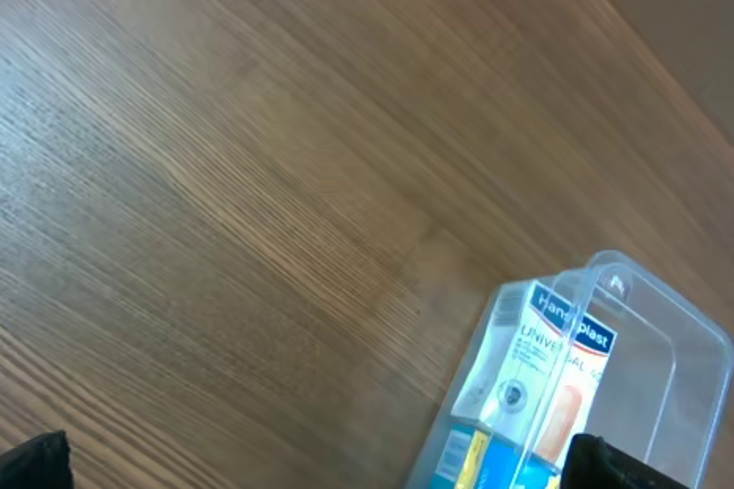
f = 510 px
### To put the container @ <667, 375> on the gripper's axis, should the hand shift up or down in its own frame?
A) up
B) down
B) down

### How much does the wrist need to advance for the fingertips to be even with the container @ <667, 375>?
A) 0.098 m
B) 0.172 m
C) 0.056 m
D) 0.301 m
B) 0.172 m

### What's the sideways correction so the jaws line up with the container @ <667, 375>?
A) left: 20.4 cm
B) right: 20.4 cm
B) right: 20.4 cm

